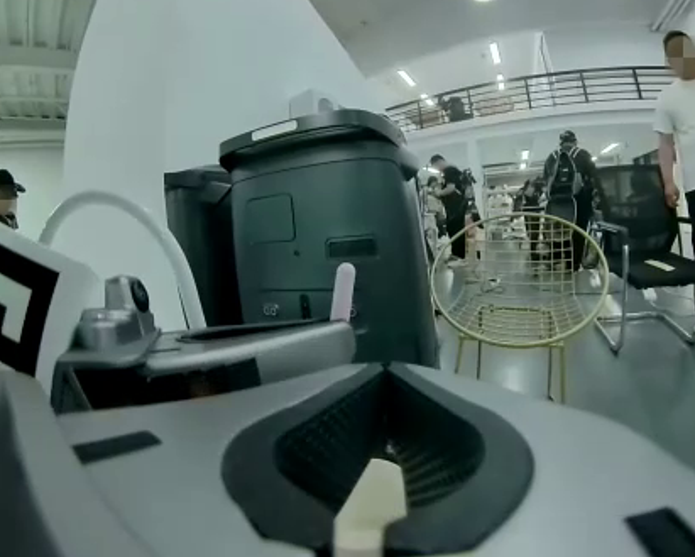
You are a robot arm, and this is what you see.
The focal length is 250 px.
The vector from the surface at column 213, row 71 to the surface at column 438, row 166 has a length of 2.64 m.
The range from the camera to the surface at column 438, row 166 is 2.92 m.
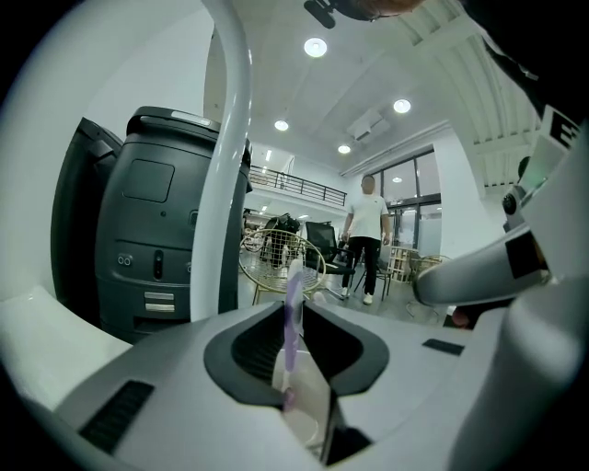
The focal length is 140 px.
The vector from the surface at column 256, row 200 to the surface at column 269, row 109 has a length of 3.37 m.
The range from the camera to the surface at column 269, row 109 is 3.70 m.
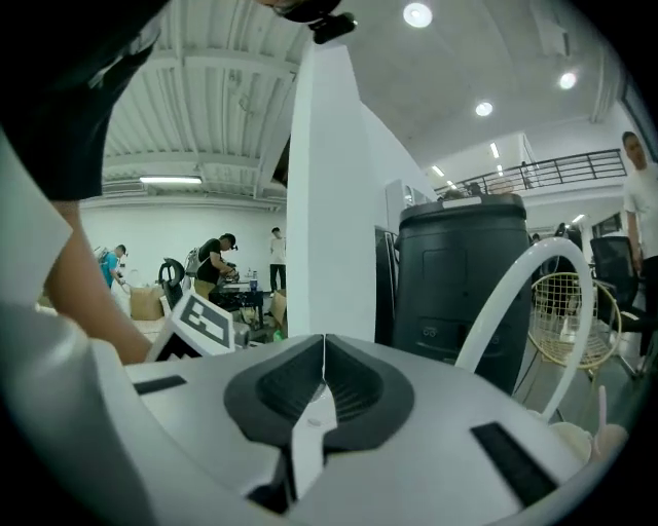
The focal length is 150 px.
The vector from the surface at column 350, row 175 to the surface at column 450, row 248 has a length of 0.43 m.
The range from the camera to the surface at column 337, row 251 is 0.41 m.
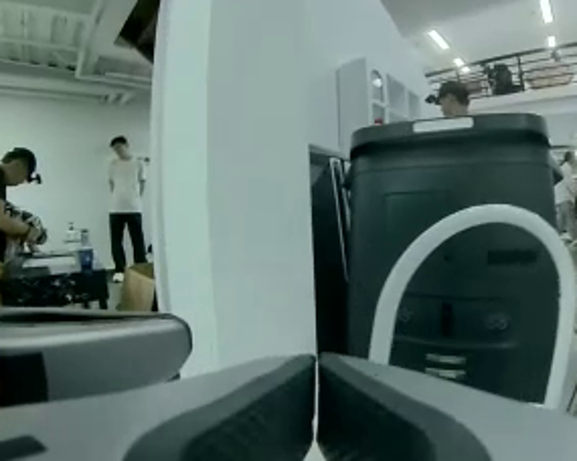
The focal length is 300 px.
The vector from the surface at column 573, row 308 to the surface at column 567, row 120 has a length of 5.70 m.
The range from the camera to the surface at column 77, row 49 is 2.41 m.
